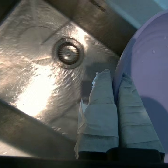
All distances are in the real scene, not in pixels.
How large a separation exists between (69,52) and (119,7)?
25.9 cm

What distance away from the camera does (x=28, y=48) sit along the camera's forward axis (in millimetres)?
560

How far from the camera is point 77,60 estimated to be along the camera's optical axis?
1.935 ft

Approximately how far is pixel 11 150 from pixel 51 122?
0.238 m

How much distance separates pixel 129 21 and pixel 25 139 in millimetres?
422

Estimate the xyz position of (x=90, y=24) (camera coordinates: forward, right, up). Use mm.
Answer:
(536, 23, 213)

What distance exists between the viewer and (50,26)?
575mm

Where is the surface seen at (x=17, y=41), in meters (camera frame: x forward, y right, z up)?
(0.554, -0.232, 0.149)

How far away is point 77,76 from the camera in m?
0.588

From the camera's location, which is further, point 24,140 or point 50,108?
point 50,108

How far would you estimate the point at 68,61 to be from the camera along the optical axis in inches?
23.03

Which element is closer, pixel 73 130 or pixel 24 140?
pixel 24 140

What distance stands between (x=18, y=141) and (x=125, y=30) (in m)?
0.419

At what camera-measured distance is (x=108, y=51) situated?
0.608 meters

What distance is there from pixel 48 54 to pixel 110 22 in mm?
257

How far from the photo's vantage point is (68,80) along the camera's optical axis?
0.583m

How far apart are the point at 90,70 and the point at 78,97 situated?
117mm

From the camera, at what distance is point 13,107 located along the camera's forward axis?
0.541 m

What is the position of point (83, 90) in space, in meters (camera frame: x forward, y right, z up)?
(0.589, -0.001, -0.024)

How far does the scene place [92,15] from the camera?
1.575 ft

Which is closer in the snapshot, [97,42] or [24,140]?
[24,140]
